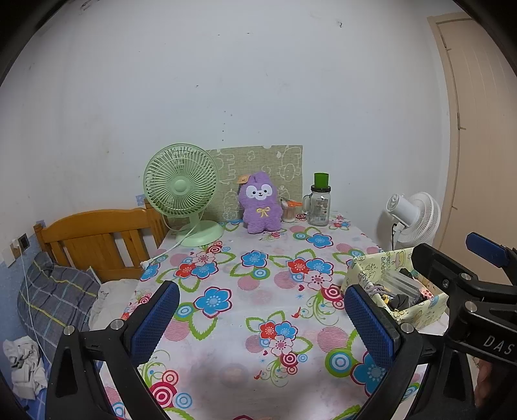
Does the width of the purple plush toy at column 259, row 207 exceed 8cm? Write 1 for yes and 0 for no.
1
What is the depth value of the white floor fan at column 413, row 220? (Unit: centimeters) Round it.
71cm
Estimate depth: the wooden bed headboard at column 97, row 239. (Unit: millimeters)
697mm
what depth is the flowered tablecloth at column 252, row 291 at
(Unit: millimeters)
429mm
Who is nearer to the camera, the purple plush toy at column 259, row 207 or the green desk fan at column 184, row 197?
the green desk fan
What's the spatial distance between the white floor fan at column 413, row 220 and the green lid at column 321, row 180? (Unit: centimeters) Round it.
51cm
